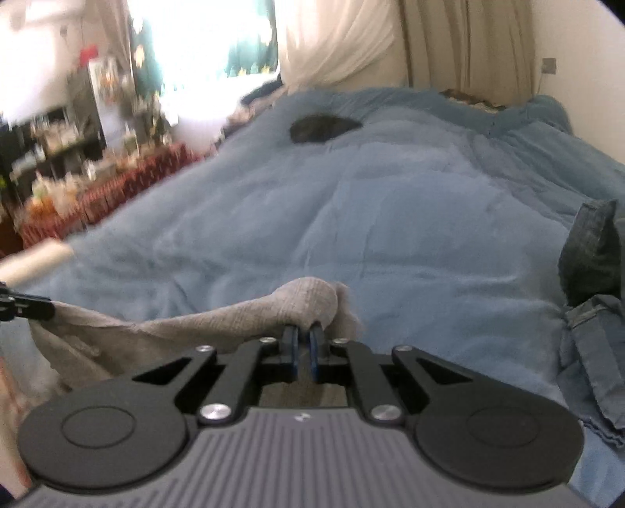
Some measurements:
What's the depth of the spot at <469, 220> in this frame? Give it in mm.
Roughly 347mm.

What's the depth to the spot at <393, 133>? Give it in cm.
I'd say 83cm.

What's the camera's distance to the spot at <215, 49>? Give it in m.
The depth is 1.77m.

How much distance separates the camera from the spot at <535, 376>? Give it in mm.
Estimated at 177mm.

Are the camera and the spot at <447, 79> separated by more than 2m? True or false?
false

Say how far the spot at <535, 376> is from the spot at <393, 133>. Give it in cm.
Around 82cm.

